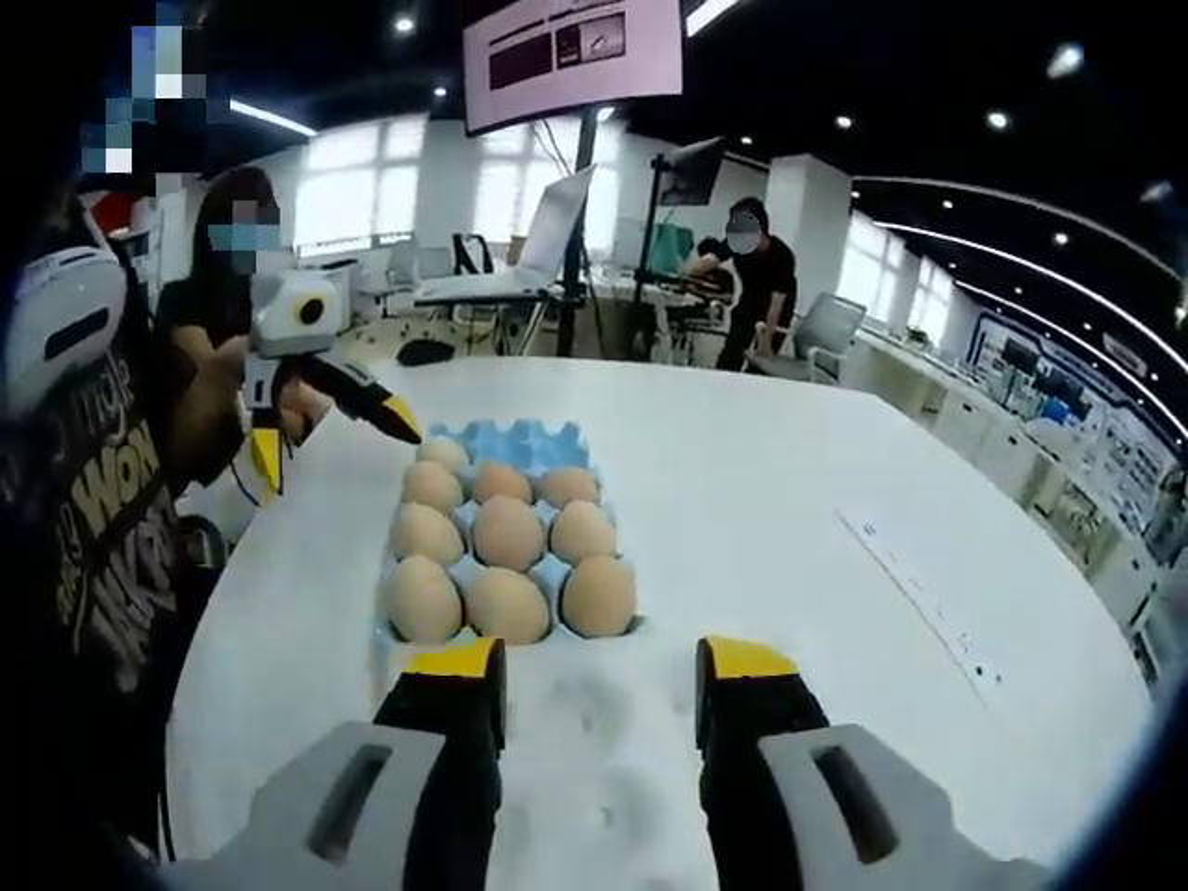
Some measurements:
How wide does the tan egg at (600,589) measure?
[1] 4.0 centimeters [2] 7.1 centimeters [3] 2.2 centimeters [4] 12.7 centimeters
1
How far is the egg tray at (526,446) away from the tan egg at (600,589)?
[1] 16.4 centimeters [2] 5.6 centimeters [3] 9.6 centimeters [4] 28.3 centimeters
1
Is the egg tray farther from the camera than the tan egg at (600,589), or is it the other way around?
[1] the tan egg [2] the egg tray
2
